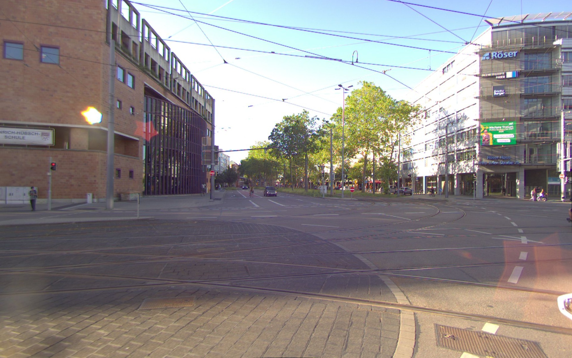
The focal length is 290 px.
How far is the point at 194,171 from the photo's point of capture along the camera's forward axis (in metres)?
43.9

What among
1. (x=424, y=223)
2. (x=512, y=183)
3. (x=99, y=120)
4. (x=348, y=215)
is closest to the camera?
(x=424, y=223)

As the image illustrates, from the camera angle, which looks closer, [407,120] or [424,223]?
[424,223]

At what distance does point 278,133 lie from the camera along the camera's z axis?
2202 inches

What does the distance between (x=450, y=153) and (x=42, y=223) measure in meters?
57.2

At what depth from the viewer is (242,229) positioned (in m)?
9.61

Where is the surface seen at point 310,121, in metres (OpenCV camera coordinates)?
(3.81, -9.61, 48.97)

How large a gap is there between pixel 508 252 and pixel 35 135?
32632mm

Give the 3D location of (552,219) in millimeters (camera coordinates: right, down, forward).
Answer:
(12204, 1712, 13559)

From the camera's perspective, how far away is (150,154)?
1399 inches

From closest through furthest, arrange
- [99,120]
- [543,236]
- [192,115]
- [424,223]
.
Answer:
[543,236] → [424,223] → [99,120] → [192,115]

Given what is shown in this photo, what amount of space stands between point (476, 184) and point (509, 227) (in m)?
40.0

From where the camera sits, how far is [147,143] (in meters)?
35.4

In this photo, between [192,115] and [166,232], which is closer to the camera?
[166,232]

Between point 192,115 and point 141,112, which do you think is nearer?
point 141,112

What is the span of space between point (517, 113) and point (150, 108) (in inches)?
2033

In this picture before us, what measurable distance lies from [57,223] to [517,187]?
53.7 metres

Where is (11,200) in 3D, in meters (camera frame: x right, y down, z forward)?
(-22.69, 1.49, 24.02)

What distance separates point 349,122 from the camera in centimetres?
5627

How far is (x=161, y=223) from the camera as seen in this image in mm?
10990

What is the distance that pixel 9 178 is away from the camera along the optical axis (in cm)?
2434

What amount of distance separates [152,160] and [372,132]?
110 feet

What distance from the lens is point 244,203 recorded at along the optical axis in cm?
2534
